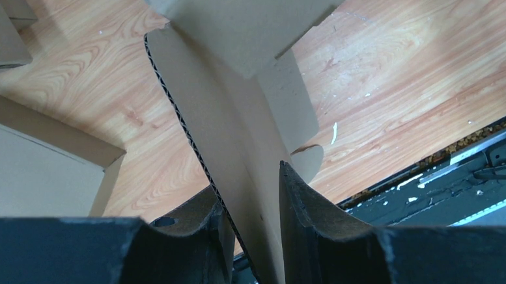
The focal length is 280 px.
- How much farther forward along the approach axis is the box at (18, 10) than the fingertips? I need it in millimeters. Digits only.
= 238
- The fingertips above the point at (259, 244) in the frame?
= yes
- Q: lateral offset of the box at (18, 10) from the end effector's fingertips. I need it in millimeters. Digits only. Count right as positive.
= -287
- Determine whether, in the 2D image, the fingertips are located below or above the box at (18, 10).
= below
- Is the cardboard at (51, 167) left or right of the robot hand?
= left
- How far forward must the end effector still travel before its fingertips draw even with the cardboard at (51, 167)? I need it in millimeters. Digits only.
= 107
